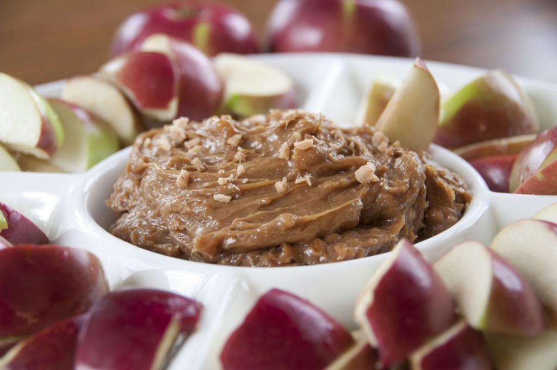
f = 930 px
How far away from the viewer does the red-skinned apple slice at x=403, y=304 sit?

approximately 30.0 cm

Can you tell how far the surface at x=144, y=194 is from the camera?

approximately 38.8 cm

Guess how far the apple slice at x=490, y=291 is from the lens.

approximately 30.0 cm

What's the distance from my viewpoint to the brown creamy dip at x=280, y=190?

approximately 36.3 cm

Depth to the surface at x=472, y=224, please.

approximately 37.9 cm

Let me know the depth of the surface at x=212, y=165.

approximately 38.6 cm

